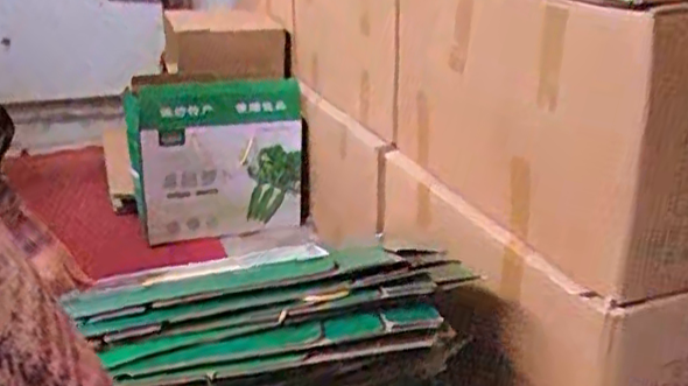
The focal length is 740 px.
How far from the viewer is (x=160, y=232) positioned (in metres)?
1.664

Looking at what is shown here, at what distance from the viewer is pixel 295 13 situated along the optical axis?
1.831 m

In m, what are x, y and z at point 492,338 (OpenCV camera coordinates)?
(0.205, 0.201, 1.024)

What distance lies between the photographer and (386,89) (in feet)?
4.466

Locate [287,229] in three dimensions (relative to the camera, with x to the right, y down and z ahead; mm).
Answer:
(-136, 87, 1787)

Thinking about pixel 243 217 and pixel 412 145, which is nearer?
pixel 412 145

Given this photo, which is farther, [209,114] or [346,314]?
[209,114]

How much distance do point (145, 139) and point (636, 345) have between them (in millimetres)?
1129

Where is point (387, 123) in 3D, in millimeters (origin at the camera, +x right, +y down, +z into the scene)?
(82, -132, 1403)

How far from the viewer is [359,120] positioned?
4.930 ft

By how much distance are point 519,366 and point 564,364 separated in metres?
0.074

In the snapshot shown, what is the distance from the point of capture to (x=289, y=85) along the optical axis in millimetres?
1769

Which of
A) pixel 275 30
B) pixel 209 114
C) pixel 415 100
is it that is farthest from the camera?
pixel 275 30

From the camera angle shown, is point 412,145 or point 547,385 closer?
point 547,385

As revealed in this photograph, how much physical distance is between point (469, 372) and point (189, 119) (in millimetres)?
852

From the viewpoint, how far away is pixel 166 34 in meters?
2.262

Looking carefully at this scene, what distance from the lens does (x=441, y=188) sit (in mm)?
1164

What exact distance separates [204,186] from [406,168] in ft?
1.916

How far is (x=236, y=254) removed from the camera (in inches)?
69.47

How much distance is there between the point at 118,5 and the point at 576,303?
6.179 feet

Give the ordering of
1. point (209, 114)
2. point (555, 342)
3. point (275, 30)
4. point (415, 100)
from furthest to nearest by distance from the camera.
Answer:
point (275, 30)
point (209, 114)
point (415, 100)
point (555, 342)

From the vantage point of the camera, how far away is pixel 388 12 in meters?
1.301

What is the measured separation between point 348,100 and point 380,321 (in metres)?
0.787
